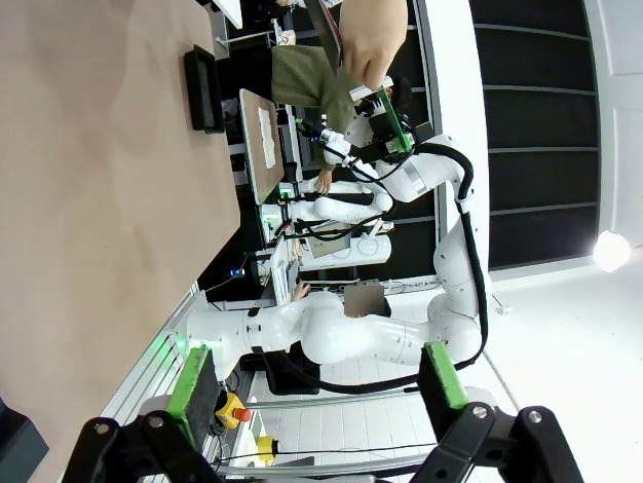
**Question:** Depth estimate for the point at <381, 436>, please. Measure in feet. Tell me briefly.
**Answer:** Approximately 9 ft.

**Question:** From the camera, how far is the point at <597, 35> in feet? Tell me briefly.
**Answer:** 13 ft from the camera.

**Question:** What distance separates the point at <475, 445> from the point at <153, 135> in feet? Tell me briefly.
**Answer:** Roughly 2 ft.

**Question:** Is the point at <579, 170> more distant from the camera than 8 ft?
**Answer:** Yes.

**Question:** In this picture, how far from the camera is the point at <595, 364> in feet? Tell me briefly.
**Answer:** 10 ft or so.

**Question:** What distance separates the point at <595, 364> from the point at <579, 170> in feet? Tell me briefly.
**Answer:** Just about 10 ft.

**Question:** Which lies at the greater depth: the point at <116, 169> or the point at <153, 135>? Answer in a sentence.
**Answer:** The point at <153, 135> is more distant.

